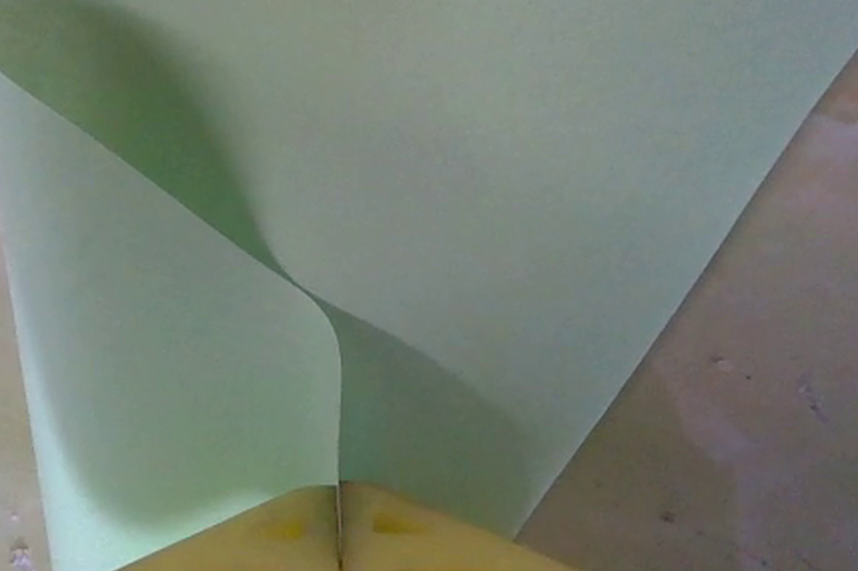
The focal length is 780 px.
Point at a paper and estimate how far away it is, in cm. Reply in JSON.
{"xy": [373, 153], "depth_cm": 9.7}
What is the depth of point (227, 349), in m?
0.103
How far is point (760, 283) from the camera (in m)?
0.080
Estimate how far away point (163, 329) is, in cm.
10.7
